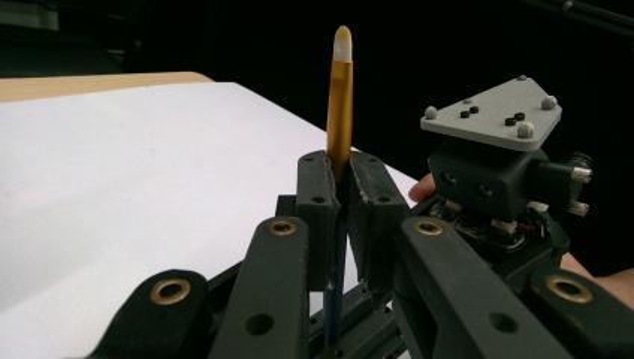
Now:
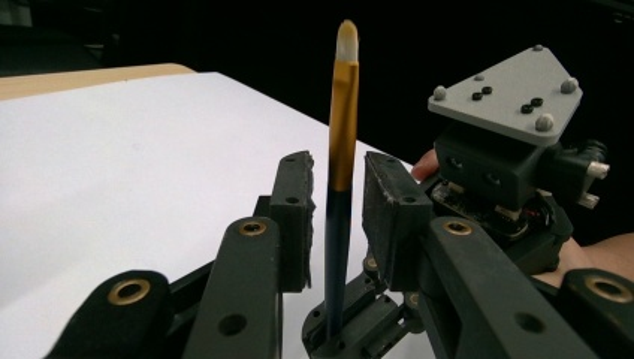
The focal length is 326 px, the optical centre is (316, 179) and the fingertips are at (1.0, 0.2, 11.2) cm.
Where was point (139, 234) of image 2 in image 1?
[151, 236]
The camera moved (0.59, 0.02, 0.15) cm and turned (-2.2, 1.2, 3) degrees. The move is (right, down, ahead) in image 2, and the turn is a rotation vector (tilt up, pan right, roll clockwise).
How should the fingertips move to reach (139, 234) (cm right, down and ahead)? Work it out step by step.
Same point in image 1: (151, 236)
Lens distortion: small
With the camera's turn undone = (151, 236) rotated by (2.2, -1.2, -3) degrees = (146, 232)
Shift in x = 146 - 139 = 7 px, too small to triangulate
Depth by eye ≈ 25.8 cm
Right of the camera = (x - centre x) × depth / focal length = (139 - 316) × 25.8 / 326 = -14.0 cm
Down from the camera = (y - centre y) × depth / focal length = (234 - 179) × 25.8 / 326 = 4.4 cm
Offset = (right, down, depth) - fingertips = (-14.0, 4.4, 25.8) - (1.0, 0.2, 11.2) = (-15.0, 4.2, 14.6) cm
Between the fingers? no
